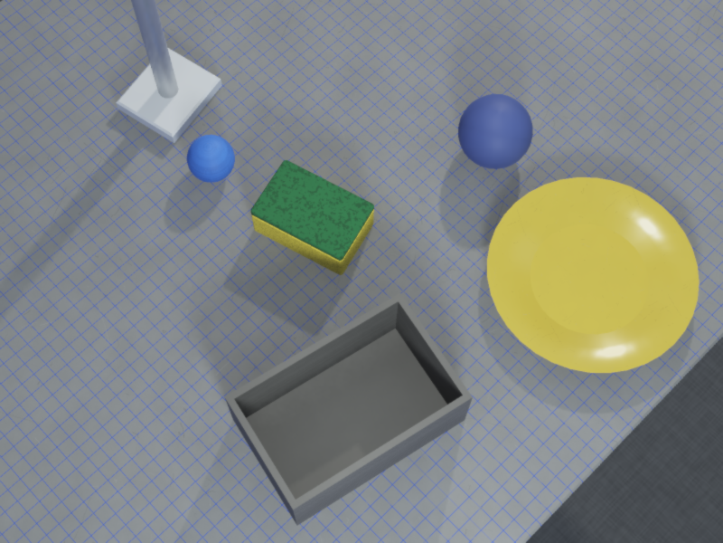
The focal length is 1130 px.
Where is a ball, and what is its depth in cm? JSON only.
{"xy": [495, 131], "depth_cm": 98.0}
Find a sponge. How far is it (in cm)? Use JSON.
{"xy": [313, 216], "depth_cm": 97.3}
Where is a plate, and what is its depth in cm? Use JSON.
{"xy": [593, 275], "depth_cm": 99.1}
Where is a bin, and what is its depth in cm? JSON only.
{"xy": [349, 407], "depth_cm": 94.5}
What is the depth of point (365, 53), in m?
1.083
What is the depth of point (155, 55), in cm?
98.0
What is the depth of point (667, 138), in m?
1.049
